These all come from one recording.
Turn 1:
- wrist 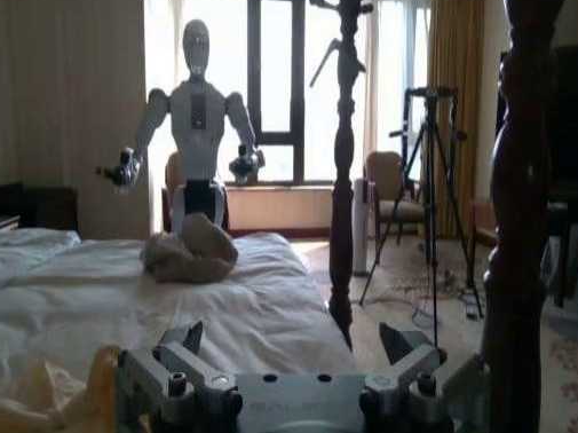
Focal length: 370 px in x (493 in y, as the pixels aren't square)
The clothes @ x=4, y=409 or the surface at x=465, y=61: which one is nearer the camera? The clothes @ x=4, y=409
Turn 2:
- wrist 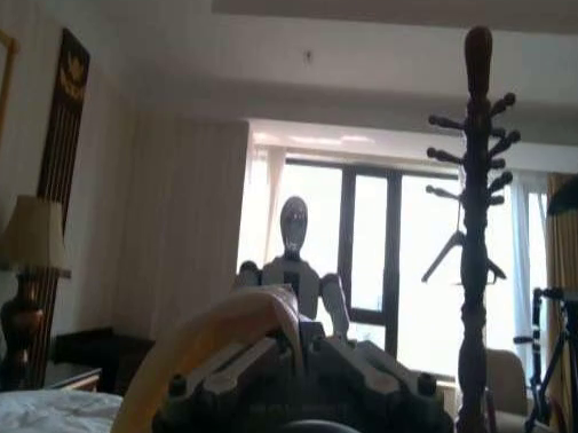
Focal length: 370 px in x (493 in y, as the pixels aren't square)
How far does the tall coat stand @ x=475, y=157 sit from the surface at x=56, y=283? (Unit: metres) Roughly 2.72 m
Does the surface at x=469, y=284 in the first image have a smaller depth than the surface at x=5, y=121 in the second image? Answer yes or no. No
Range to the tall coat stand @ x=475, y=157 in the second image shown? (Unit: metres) Roughly 1.25 m
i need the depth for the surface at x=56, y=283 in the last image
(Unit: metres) Roughly 2.61 m
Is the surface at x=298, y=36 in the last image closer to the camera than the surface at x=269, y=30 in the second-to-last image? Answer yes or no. Yes
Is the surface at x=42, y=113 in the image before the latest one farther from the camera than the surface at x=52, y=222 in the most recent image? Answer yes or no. Yes
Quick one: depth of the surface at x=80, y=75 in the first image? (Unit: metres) Roughly 3.28 m
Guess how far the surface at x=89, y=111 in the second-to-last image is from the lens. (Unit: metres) Roughly 3.31 m
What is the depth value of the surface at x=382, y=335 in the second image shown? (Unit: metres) Roughly 4.46 m
